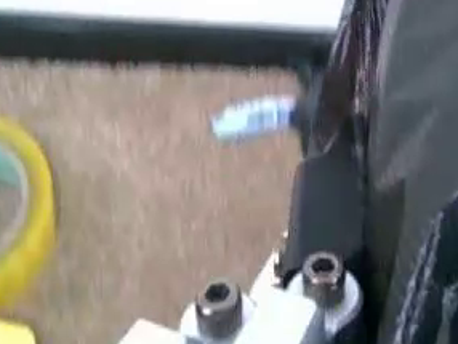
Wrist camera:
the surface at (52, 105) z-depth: 54 centimeters
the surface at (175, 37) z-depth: 54 centimeters
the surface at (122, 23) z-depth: 53 centimeters
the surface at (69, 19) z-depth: 52 centimeters
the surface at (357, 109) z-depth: 12 centimeters
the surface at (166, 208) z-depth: 52 centimeters
